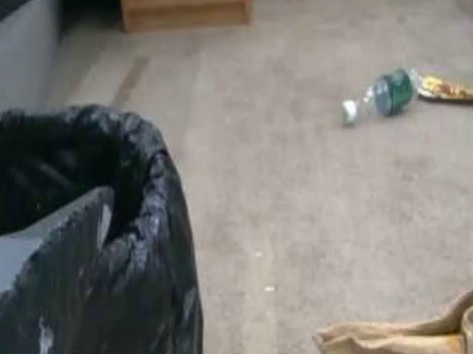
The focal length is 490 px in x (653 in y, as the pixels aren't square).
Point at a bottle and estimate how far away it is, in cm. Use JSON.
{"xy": [389, 94], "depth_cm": 98.2}
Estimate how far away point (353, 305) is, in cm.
63.1
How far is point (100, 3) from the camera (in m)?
1.796
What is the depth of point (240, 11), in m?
1.504
